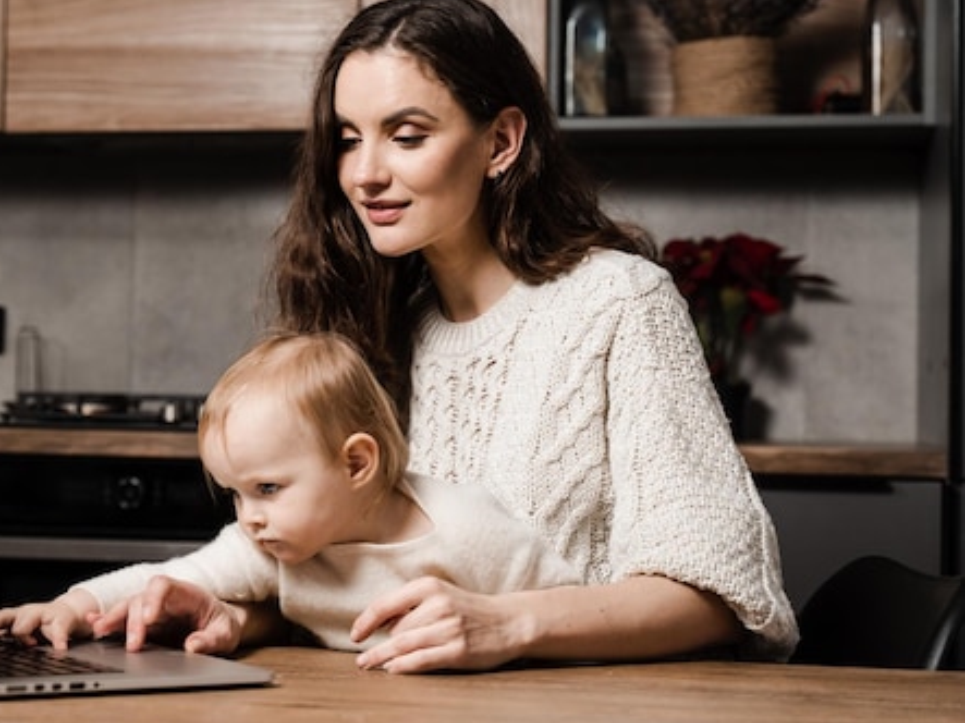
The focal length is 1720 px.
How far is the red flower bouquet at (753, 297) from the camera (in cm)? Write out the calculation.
Edges: (676, 238), (737, 378)
Physical size ≈ 26.5 cm
Size in the image = √((737 - 676)² + (378 - 238)²) = 153 px
Distance from the camera = focal length · physical size / size in the image = 1720 · 26.5 / 153 = 297.9 cm
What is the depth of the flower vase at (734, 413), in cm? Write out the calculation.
Edges: (732, 380), (738, 442)
Physical size ≈ 10.8 cm
Size in the image = √((738 - 732)² + (442 - 380)²) = 62 px
Distance from the camera = focal length · physical size / size in the image = 1720 · 10.8 / 62 = 299.6 cm
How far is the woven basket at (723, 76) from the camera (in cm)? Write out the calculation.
Edges: (672, 75), (775, 75)
Physical size ≈ 17.8 cm
Size in the image = 775 - 672 = 103 px
Distance from the camera = focal length · physical size / size in the image = 1720 · 17.8 / 103 = 297.2 cm
